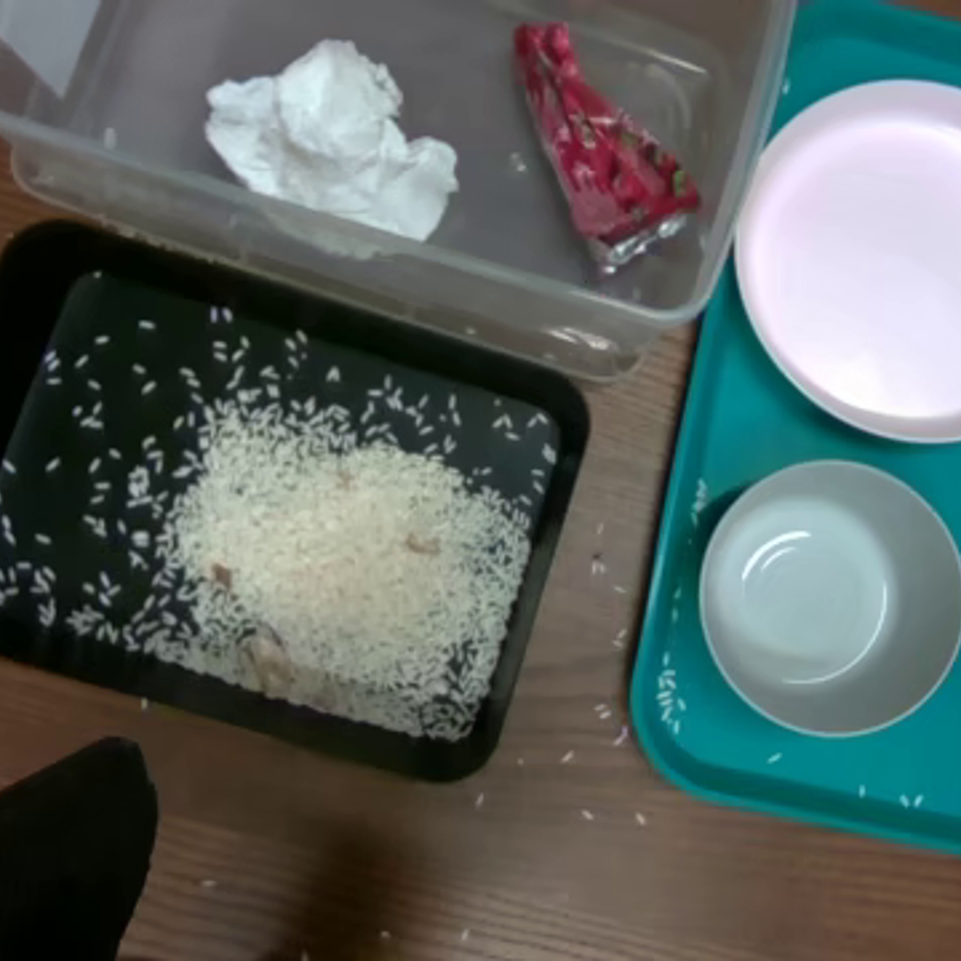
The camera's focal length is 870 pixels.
tool tip to the black tray at (73, 270): 41 cm
alignment offset from the tool axis to the red wrapper at (631, 190): Right 3 cm and up 2 cm
jaw tips to the red wrapper at (631, 190) forward along the tool axis: 35 cm
